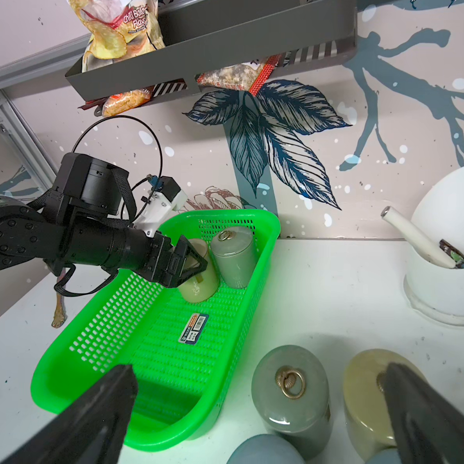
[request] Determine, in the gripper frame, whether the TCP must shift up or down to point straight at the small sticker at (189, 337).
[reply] down
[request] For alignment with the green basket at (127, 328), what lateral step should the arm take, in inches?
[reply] left 8.9 inches
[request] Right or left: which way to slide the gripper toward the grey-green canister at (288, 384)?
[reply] right
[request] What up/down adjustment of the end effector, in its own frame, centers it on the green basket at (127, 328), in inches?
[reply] down 10.2 inches
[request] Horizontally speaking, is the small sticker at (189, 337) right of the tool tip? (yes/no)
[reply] no
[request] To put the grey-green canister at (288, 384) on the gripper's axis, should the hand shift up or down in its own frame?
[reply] down
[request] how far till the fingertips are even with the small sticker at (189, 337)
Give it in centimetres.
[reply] 25.1 centimetres
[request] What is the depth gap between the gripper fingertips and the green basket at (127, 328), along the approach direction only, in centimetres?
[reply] 26.7 centimetres
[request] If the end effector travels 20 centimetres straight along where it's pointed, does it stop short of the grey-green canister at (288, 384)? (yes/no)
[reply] no
